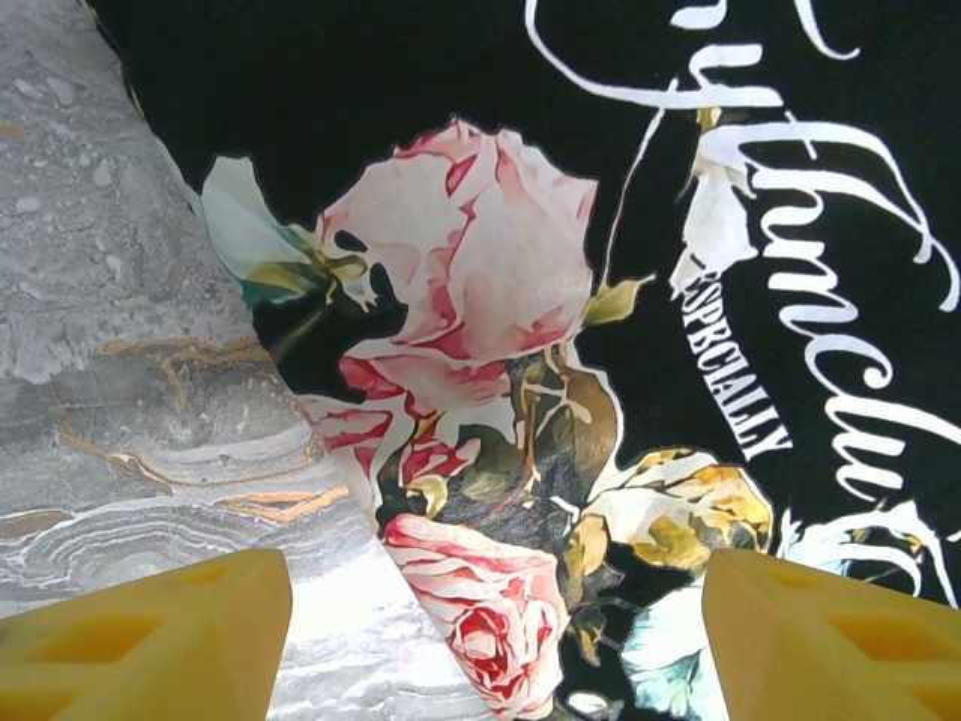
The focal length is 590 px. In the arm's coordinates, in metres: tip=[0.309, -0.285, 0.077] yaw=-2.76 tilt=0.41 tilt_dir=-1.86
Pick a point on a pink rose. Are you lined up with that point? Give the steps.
Pink rose: at (491, 600)
Where the gripper would land: (458, 515)
Error right in the image: about 0.007 m
Error up in the image: about -0.021 m
Image right, in the arm's axes = (cos(yaw), sin(yaw)) = (cos(-2.76), sin(-2.76)) = (-0.928, -0.372)
Image up, in the arm's axes = (-sin(yaw), cos(yaw)) = (0.372, -0.928)
Move = error right * image right + error up * image up = 0.007 * (-0.928, -0.372) + (-0.021) * (0.372, -0.928) = (-0.014, 0.017) m
Goal = tip + move = (0.309, -0.285) + (-0.014, 0.017) = (0.295, -0.268) m
Distance to move = sqrt((-0.014)^2 + 0.017^2) = 0.022 m
Lined up (within 0.02 m)? 0.022 >= 0.02, so no
